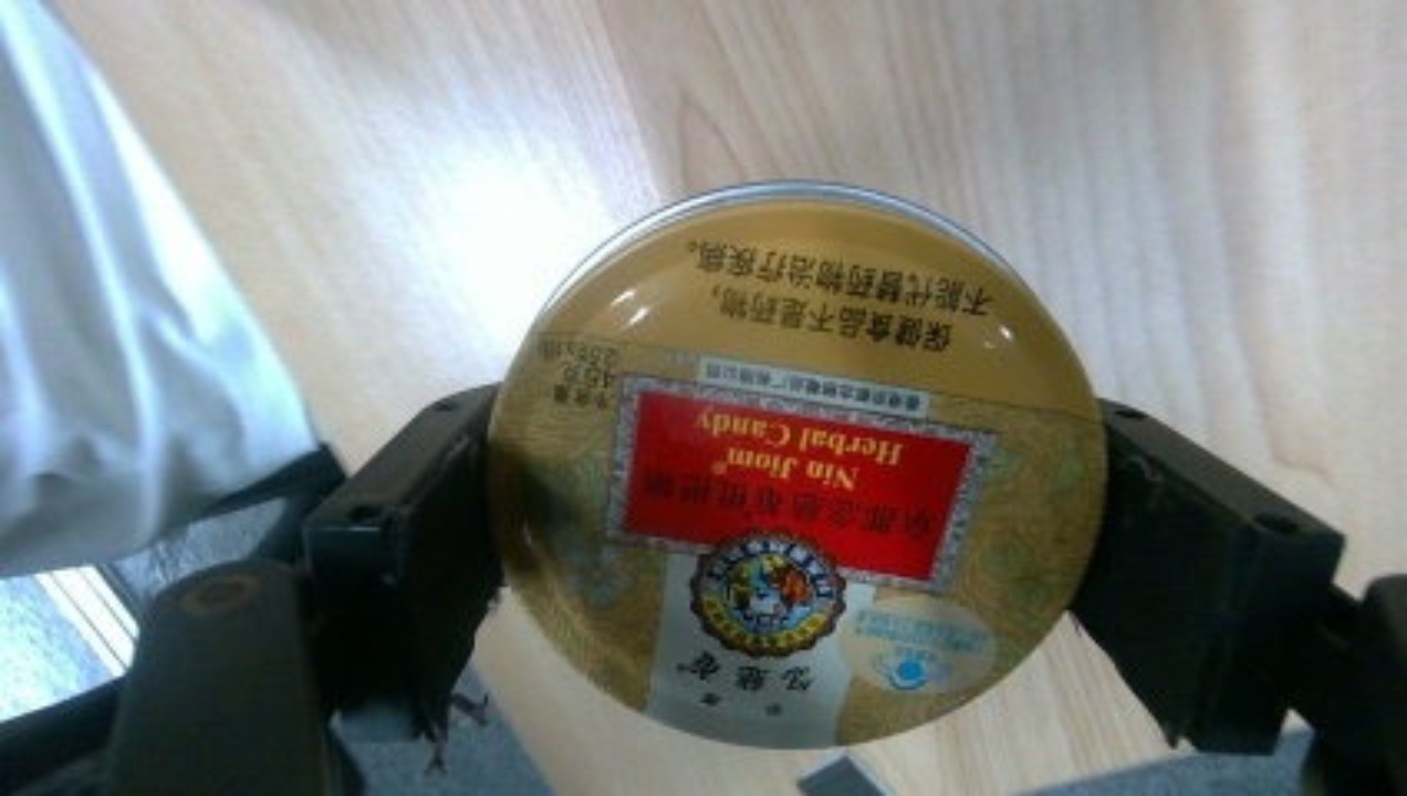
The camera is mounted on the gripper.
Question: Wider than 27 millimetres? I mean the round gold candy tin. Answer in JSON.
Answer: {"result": true}

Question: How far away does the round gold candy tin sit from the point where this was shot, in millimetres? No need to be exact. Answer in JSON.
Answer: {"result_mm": 76}

